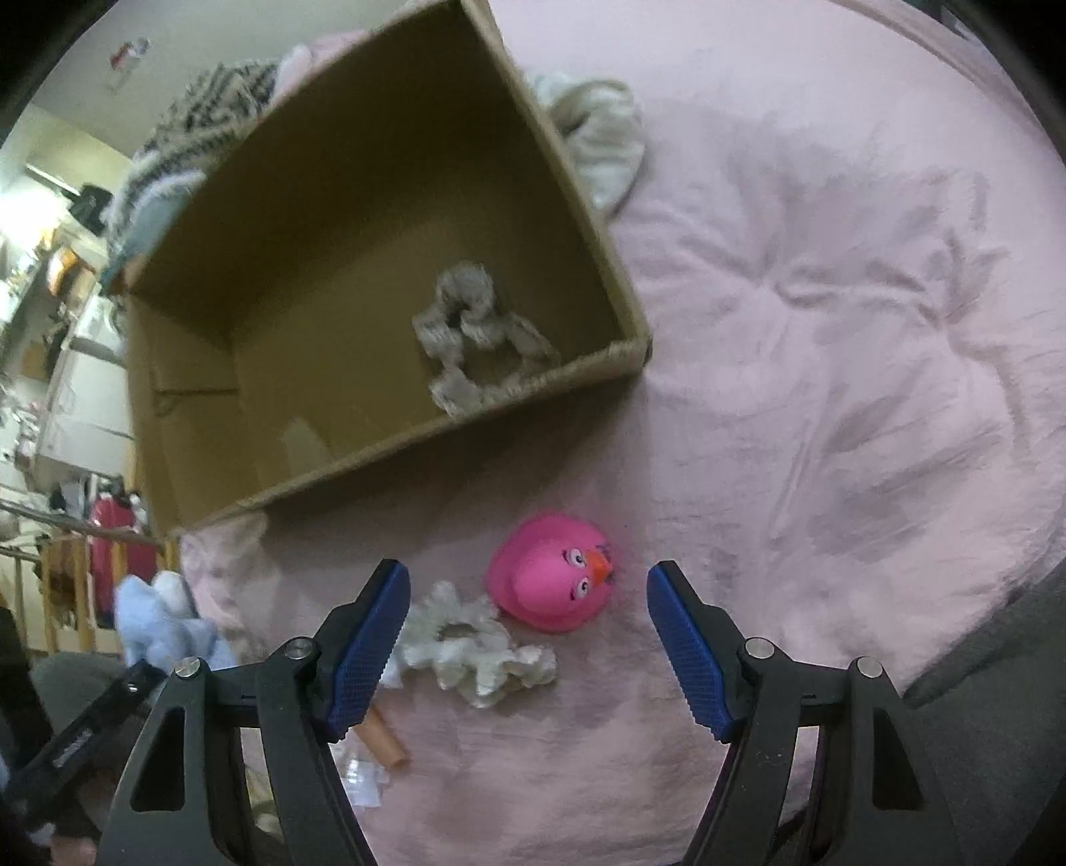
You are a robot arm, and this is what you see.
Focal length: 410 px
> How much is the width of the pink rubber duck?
4.4 cm.
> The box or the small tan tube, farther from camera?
The small tan tube.
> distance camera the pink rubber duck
12.6 cm.
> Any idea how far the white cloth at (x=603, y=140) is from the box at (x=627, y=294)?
17.6 cm.
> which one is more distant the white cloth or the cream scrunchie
The white cloth.
